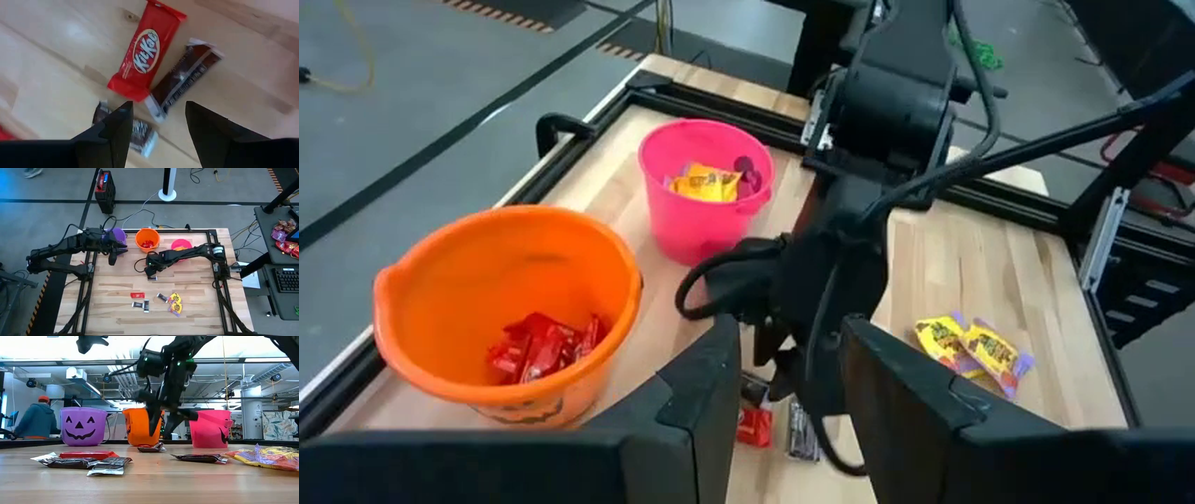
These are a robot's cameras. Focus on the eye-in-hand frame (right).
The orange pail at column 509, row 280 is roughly 16.4 cm across.
